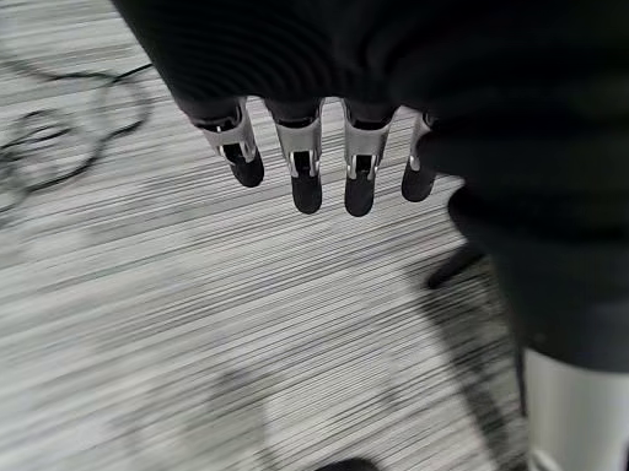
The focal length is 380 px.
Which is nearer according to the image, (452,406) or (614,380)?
(614,380)

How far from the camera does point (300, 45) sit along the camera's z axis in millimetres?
73

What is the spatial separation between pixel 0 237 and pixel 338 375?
1.767 ft

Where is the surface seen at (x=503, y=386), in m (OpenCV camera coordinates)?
(0.306, 0.247, 0.588)

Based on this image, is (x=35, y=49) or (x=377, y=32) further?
(x=35, y=49)

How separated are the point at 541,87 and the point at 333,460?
0.579 metres

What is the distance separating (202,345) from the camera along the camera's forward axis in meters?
0.561

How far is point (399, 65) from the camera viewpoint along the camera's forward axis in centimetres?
6.1

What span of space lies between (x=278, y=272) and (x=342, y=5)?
1.874 ft

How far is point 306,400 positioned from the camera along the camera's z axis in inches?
21.50

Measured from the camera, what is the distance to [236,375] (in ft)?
1.803

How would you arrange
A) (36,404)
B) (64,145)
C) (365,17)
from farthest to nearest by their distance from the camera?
(64,145), (36,404), (365,17)

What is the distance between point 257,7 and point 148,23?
0.022 meters

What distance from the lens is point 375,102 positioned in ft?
0.299

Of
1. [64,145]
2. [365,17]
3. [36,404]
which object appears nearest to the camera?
[365,17]

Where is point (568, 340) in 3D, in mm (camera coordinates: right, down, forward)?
(44, 18, 62)

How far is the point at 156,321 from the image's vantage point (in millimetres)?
568

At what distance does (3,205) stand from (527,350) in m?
0.742

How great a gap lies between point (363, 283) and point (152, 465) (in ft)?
1.274

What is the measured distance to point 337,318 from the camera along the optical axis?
600mm

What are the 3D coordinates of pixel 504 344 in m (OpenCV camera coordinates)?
(0.323, 0.186, 0.621)

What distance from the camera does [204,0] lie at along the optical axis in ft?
0.217

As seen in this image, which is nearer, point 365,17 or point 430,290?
point 365,17
